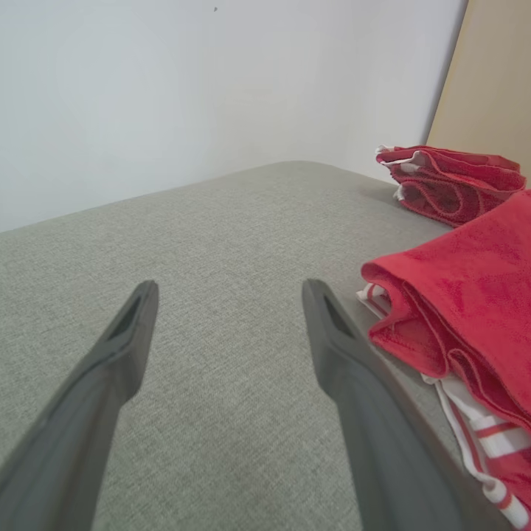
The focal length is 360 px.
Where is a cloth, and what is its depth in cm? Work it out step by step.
Position in the image: (456, 183)
Endpoints: (443, 222), (453, 151)
Apparent size = √((453 - 443)² + (222 - 151)²) = 72 px
Physical size ≈ 7.1 cm
Depth = focal length × physical size / apparent size = 360 × 7.1 / 72 = 35.5 cm
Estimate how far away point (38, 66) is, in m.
0.435
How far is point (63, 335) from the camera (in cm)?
20.0
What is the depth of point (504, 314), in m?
0.200
